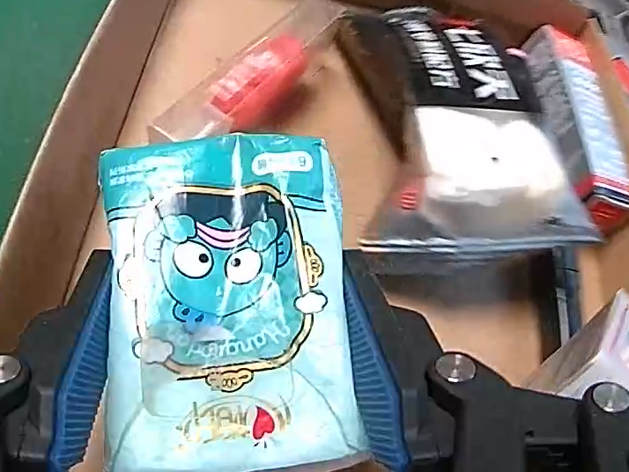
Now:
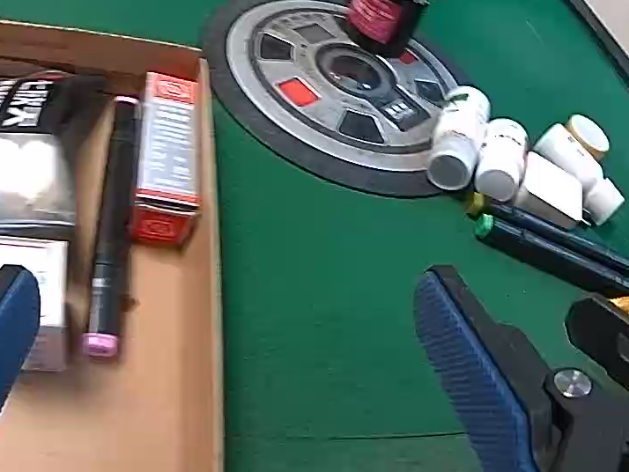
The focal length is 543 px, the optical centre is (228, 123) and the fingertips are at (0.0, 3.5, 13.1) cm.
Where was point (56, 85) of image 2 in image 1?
[485, 37]
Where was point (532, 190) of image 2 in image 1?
out of view
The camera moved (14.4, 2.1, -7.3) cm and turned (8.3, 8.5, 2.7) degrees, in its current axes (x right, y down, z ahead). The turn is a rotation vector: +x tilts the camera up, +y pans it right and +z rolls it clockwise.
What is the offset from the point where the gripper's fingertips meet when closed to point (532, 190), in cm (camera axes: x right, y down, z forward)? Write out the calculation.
Match in image 1: out of view, so can't triangulate
Depth ≈ 31.1 cm
Right of the camera ≈ 19.7 cm
Down from the camera ≈ 4.4 cm
From the fingertips = (right, down, depth) − fingertips = (19.7, 4.4, 31.1) − (0.0, 3.5, 13.1) = (19.7, 0.9, 18.0) cm
Between the fingers? no
